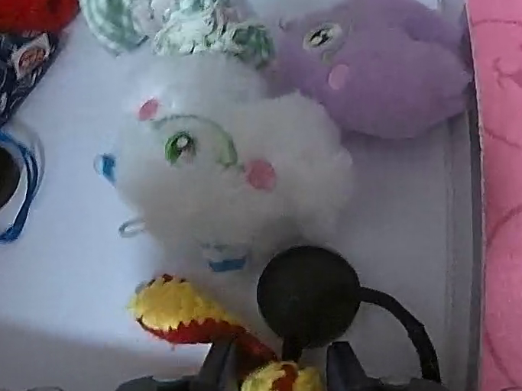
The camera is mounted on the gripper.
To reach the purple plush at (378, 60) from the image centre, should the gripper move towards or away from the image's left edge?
away from
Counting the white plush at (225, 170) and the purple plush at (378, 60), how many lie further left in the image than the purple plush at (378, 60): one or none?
one
